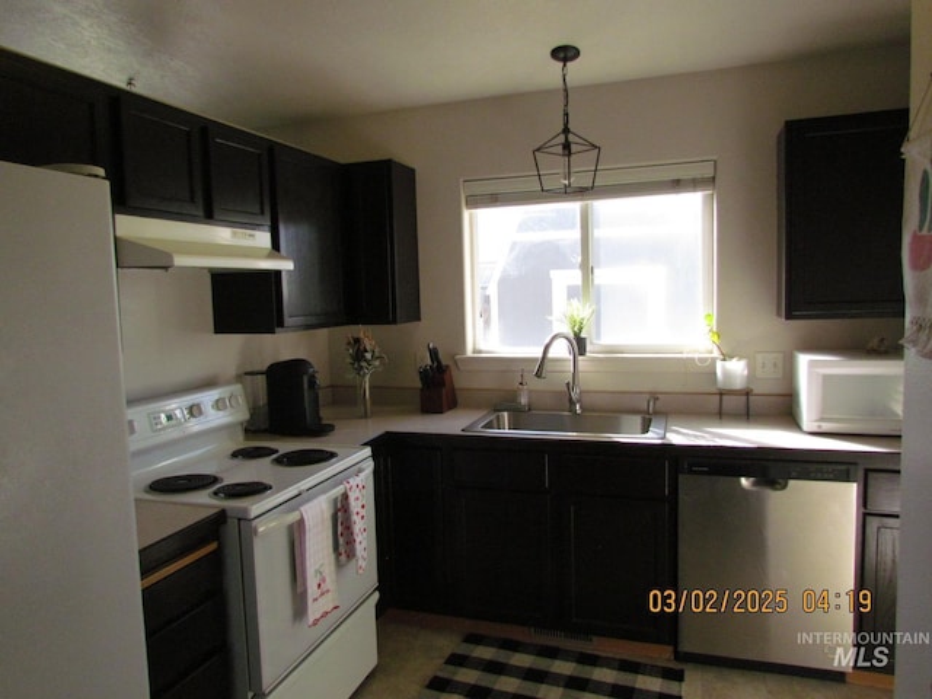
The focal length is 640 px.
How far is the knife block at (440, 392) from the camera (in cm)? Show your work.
Edges: (444, 365), (444, 413)
Physical span ≈ 22.9 cm
Apparent span = 413 - 365 = 48 px
Depth = focal length × physical span / apparent span = 640 × 22.9 / 48 = 305.3 cm
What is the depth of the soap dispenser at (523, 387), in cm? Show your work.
Edges: (521, 369), (523, 410)
Physical span ≈ 19.2 cm
Apparent span = √((523 - 521)² + (410 - 369)²) = 41 px
Depth = focal length × physical span / apparent span = 640 × 19.2 / 41 = 299.7 cm
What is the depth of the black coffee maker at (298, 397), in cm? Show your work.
Edges: (299, 358), (299, 436)
Physical span ≈ 32.9 cm
Apparent span = 436 - 358 = 78 px
Depth = focal length × physical span / apparent span = 640 × 32.9 / 78 = 269.9 cm
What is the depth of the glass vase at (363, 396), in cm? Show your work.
Edges: (363, 374), (365, 418)
Physical span ≈ 20.8 cm
Apparent span = √((365 - 363)² + (418 - 374)²) = 44 px
Depth = focal length × physical span / apparent span = 640 × 20.8 / 44 = 302.5 cm
